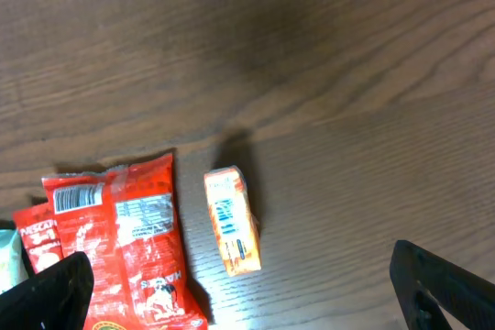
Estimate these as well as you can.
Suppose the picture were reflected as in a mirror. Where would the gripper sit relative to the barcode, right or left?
Left.
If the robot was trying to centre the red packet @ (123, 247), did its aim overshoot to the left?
No.
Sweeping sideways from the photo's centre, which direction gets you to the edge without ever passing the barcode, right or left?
Right.
